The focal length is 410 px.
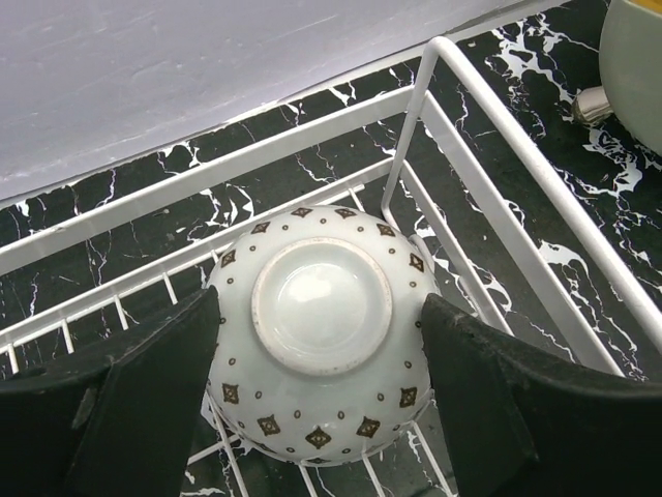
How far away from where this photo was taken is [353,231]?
0.525 ft

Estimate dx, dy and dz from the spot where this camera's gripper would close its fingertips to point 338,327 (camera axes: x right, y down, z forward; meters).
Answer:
(0.007, 0.008, -0.008)

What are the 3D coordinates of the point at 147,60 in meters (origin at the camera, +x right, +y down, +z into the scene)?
(-0.106, -0.114, 0.241)

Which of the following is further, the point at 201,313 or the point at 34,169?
the point at 34,169

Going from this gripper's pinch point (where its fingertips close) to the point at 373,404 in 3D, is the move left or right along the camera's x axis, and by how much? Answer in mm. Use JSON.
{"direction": "right", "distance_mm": 20}

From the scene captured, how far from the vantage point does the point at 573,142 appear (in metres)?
0.28

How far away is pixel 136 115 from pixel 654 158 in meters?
0.35

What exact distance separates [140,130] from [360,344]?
0.23 m

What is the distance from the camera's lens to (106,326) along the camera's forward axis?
0.783ft

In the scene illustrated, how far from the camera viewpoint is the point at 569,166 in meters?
0.27

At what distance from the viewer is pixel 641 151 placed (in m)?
0.28

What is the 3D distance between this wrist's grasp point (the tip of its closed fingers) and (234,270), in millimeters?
35

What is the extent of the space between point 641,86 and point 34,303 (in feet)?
1.22

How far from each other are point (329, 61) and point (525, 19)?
16.4 cm

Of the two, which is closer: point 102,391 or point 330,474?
point 102,391

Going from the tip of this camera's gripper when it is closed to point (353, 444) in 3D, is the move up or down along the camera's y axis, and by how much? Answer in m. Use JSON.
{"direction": "down", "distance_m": 0.051}

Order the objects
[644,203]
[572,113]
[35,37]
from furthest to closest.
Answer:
[572,113] → [644,203] → [35,37]

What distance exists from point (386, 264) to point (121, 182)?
0.671ft

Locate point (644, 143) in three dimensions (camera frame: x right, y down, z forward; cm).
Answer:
(19.9, -6.7, 24.8)

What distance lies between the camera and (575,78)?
0.30 meters

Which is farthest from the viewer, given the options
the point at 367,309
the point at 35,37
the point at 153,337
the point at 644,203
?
the point at 644,203

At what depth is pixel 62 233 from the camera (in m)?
0.14

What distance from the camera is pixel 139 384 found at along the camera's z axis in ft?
0.25

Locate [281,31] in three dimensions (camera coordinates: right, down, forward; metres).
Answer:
(-0.027, -0.144, 0.264)

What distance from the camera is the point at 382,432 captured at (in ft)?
0.49

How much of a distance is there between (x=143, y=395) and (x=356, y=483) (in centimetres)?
17.3

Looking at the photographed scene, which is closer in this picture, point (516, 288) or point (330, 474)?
point (330, 474)
